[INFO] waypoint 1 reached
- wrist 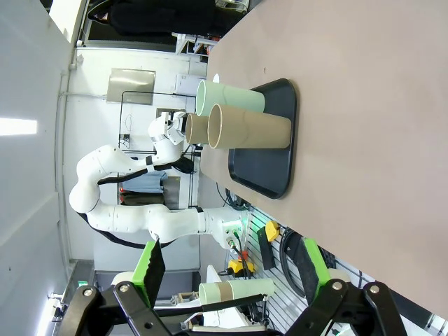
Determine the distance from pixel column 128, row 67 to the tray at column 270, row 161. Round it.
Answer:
roughly 4.0 m
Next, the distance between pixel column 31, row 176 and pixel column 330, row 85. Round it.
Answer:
roughly 3.6 m
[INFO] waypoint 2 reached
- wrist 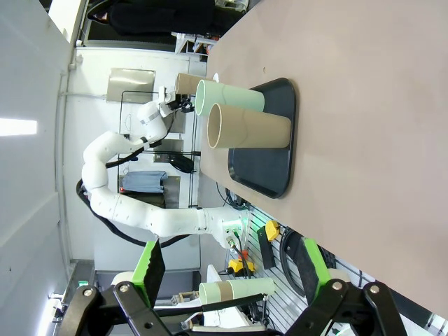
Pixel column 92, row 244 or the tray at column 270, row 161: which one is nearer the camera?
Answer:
the tray at column 270, row 161
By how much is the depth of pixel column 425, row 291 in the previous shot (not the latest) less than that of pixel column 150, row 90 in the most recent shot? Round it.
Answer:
3.7 m
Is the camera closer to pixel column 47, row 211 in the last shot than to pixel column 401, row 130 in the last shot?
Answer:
no
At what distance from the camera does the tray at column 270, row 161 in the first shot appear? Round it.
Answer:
roughly 0.6 m
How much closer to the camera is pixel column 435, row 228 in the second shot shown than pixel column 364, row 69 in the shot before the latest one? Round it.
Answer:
0.1 m
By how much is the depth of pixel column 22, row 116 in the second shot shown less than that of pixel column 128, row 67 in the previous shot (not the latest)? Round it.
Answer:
1.5 m
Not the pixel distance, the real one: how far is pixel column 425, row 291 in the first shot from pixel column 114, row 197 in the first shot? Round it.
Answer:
roughly 4.4 m
